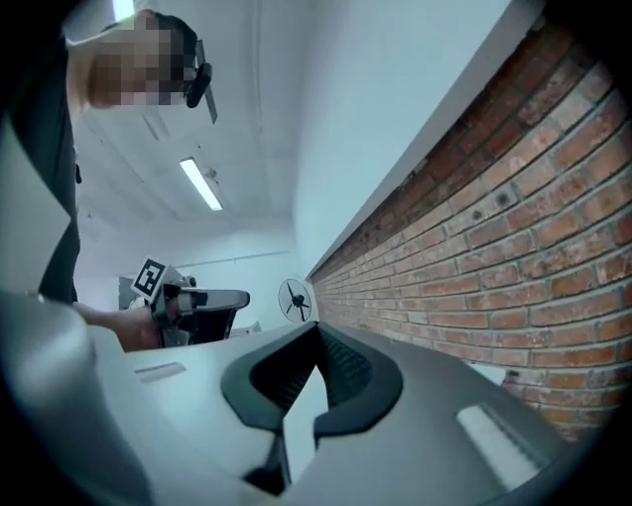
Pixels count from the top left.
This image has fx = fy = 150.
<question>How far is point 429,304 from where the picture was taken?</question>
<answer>approx. 18.7 inches</answer>
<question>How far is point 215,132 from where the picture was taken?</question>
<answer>approx. 55.6 inches</answer>
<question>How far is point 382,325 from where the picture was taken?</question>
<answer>approx. 31.3 inches</answer>
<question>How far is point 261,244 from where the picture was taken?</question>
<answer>approx. 128.0 inches</answer>
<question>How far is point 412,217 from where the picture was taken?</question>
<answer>approx. 20.2 inches</answer>
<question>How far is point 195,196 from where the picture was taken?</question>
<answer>approx. 100.7 inches</answer>
